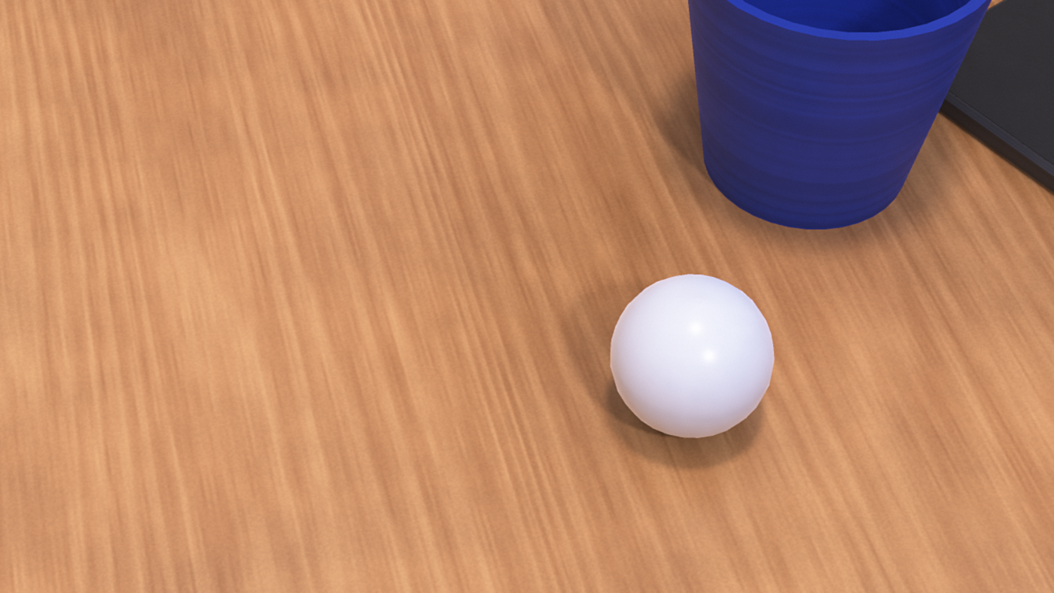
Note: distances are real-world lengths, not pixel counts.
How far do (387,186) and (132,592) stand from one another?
0.145 meters

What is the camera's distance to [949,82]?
0.482 m

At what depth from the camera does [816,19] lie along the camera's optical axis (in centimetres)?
53.1

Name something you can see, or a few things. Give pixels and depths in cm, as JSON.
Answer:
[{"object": "ball", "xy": [692, 356], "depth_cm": 43.3}]

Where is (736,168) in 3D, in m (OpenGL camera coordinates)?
(0.057, 0.035, -0.503)

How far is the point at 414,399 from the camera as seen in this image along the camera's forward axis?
1.535ft

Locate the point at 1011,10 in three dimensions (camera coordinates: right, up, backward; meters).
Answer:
(0.147, 0.087, -0.564)

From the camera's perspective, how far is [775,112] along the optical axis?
47.5 centimetres

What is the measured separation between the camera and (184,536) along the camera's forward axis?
0.439 m

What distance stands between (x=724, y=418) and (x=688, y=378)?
0.015m

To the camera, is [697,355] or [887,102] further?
[887,102]

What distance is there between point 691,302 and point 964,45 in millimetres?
102

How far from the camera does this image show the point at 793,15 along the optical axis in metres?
0.530

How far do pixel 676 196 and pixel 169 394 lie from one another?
0.495ft

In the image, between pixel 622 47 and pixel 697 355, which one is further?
pixel 622 47

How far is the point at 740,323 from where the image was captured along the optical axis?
1.436 ft

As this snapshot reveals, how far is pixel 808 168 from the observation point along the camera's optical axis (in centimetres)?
48.8

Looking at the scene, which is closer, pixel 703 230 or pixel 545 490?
pixel 545 490
